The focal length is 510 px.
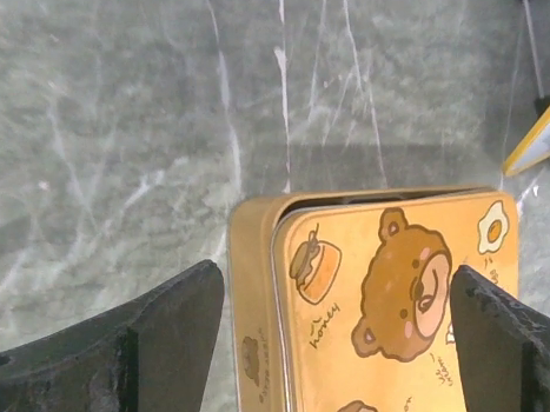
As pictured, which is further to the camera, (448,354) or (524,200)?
(524,200)

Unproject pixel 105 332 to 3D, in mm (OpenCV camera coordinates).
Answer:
(-30, 23, 96)

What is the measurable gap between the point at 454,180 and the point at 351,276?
0.174 metres

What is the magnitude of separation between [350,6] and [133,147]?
17.7cm

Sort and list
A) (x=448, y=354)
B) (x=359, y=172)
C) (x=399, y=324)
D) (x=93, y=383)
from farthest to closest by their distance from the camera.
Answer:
(x=359, y=172) → (x=448, y=354) → (x=399, y=324) → (x=93, y=383)

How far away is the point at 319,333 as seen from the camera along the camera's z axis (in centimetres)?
25.5

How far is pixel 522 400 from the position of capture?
0.079 metres

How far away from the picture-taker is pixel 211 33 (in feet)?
0.997

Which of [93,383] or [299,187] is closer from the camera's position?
[93,383]

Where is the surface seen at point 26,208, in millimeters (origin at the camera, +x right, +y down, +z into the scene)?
(-116, 2, 263)

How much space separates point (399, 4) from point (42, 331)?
0.310 metres

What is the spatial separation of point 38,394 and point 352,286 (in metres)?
0.210

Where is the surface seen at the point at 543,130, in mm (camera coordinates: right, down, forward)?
(189, -54, 335)

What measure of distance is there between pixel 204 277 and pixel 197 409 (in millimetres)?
32

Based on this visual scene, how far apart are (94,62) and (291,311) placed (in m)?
0.161

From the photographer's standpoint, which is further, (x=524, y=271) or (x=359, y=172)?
(x=524, y=271)

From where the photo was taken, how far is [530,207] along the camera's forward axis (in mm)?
436

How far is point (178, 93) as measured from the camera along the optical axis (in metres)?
0.295

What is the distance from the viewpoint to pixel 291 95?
0.327 m

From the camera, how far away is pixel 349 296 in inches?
10.40

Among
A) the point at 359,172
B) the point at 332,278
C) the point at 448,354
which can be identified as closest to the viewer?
the point at 332,278

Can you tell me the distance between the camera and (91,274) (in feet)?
0.900

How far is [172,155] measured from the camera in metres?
0.293
